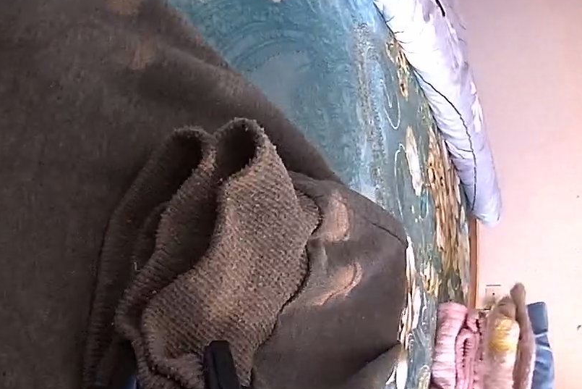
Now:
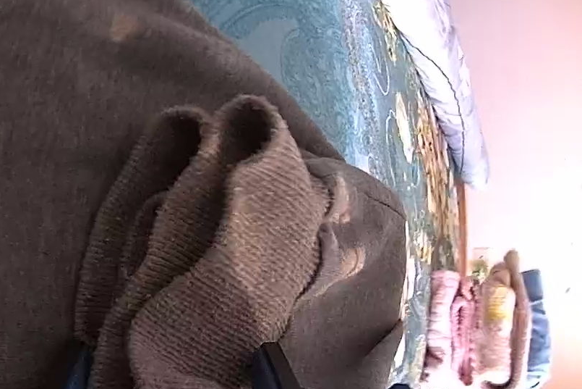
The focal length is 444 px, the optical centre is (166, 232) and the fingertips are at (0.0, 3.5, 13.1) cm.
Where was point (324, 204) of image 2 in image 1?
[313, 221]
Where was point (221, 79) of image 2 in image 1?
[228, 107]
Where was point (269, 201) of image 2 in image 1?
[256, 212]
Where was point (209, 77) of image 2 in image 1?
[216, 105]
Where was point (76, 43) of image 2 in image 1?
[102, 70]
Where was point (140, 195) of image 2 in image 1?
[150, 203]
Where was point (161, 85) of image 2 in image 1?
[174, 110]
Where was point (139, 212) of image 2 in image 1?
[148, 218]
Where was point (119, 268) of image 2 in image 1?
[130, 265]
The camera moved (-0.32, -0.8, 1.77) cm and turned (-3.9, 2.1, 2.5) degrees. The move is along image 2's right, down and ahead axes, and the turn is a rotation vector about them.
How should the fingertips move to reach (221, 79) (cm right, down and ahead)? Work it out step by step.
Same point in image 1: (228, 107)
Lens distortion: small
Without the rotation = (228, 107) rotated by (3.9, -2.1, -2.5) degrees = (206, 72)
Shift in x = 206 − 221 = -15 px
Pixels from centre = 206 − 166 = 40 px
Depth = (focal length × move right − pixels from centre × move ahead) / shift = (444 × (-0.32) − 40 × 1.77) / (-15) = (-142.08 − 70.8) / (-15) = -212.88 / (-15) = 14.2 cm
Right of the camera ≈ 1.8 cm
Down from the camera ≈ -5.1 cm
From the fingertips = (right, down, depth) − fingertips = (1.8, -5.1, 14.2) − (0.0, 3.5, 13.1) = (1.8, -8.6, 1.1) cm
Between the fingers? no
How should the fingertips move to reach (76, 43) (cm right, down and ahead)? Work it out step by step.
Same point in image 1: (102, 70)
Lens distortion: too large to triangulate
Depth ≈ 11.5 cm
Right of the camera ≈ -2.6 cm
Down from the camera ≈ -5.3 cm
From the fingertips = (right, down, depth) − fingertips = (-2.6, -5.3, 11.5) − (0.0, 3.5, 13.1) = (-2.6, -8.8, -1.6) cm
Between the fingers? no
